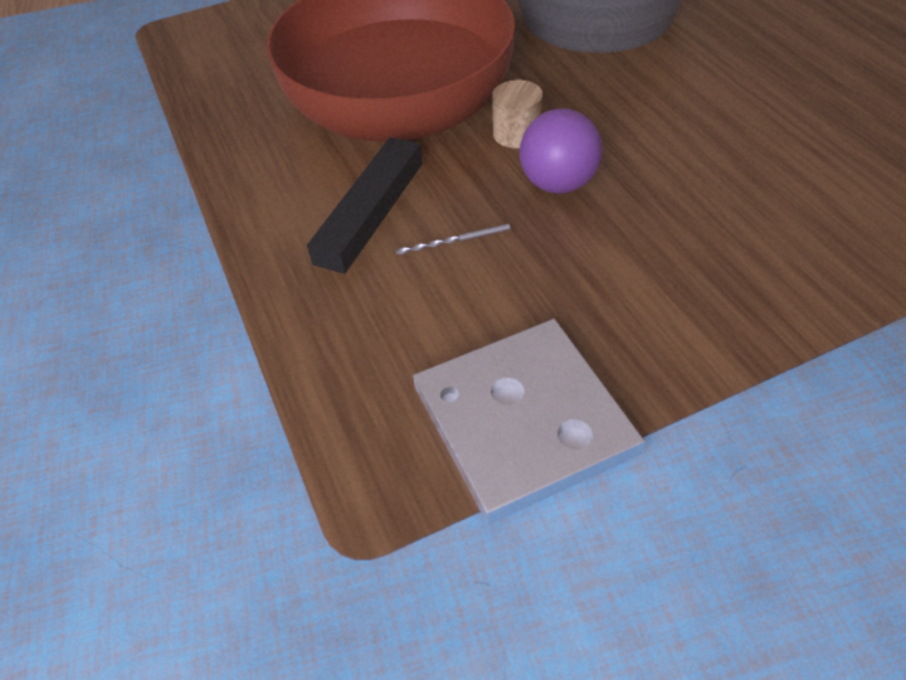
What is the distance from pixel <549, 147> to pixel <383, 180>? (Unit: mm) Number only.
80
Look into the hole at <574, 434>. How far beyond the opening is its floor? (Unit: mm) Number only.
6
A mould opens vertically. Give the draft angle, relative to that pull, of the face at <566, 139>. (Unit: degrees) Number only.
53
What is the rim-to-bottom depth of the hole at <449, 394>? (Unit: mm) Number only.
4
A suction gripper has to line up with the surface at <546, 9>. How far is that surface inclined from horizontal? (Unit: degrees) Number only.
80
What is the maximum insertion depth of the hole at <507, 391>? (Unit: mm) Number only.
5
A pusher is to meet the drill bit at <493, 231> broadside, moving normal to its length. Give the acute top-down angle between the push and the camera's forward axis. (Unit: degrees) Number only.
15
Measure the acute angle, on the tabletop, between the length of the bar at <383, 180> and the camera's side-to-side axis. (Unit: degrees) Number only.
67
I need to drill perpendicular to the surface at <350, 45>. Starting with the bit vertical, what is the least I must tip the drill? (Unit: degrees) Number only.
0
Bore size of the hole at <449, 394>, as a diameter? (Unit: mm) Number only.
7
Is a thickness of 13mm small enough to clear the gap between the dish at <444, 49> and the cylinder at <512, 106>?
no
